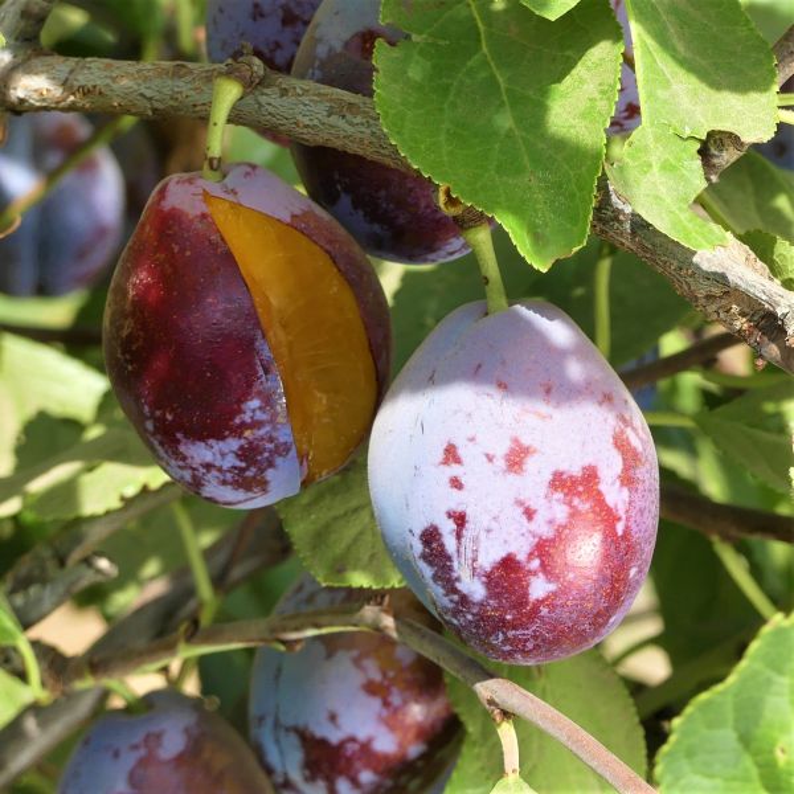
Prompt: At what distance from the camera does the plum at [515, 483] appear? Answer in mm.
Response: Roughly 258 millimeters.

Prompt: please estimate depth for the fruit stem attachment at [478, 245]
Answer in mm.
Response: Roughly 270 millimeters.

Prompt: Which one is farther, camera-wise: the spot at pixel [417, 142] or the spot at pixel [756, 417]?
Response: The spot at pixel [756, 417].

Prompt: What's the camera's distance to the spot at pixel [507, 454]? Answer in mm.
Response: Roughly 259 millimeters.

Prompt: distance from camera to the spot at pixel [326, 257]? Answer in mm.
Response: Roughly 283 millimeters.

